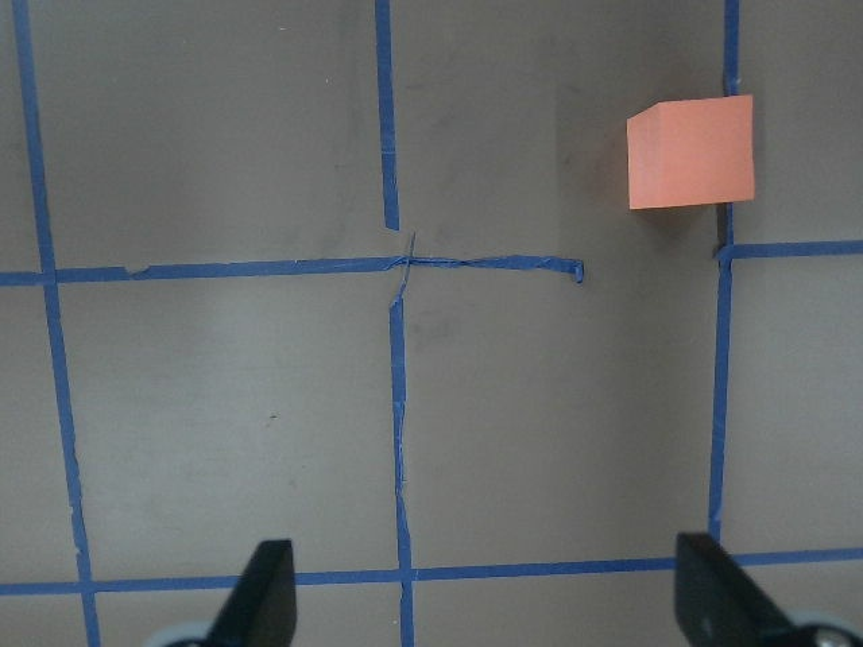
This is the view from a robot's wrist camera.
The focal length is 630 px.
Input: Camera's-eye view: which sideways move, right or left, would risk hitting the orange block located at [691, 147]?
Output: Right
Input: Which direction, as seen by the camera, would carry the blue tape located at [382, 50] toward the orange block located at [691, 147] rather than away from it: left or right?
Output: Right
